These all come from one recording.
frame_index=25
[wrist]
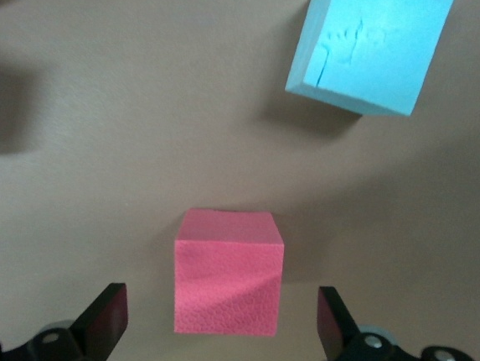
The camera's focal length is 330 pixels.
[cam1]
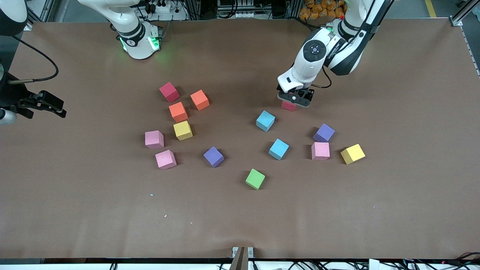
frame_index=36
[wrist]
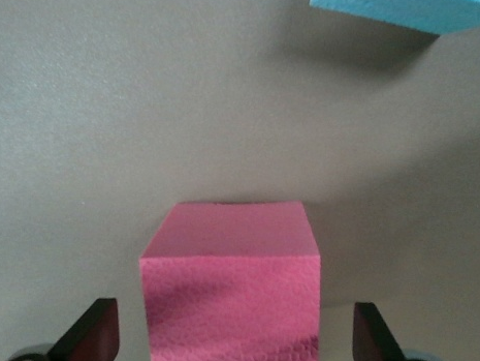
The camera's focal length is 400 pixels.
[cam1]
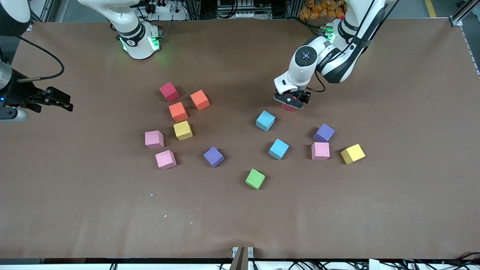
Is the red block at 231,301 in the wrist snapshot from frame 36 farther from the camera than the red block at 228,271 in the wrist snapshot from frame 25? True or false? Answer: false
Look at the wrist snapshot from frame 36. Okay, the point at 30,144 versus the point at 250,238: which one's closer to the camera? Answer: point at 250,238
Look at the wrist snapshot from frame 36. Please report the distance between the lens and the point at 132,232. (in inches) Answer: 7.7
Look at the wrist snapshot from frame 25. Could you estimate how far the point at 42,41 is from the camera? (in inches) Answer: 8.1
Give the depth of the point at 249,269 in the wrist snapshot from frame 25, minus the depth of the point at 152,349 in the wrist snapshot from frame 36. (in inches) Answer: 1.5
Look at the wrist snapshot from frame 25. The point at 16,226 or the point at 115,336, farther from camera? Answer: point at 16,226
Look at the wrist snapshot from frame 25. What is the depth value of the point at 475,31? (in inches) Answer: 8.3
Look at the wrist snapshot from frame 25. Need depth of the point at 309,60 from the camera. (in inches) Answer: 6.3
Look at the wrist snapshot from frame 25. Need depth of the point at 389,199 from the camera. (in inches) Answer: 9.3
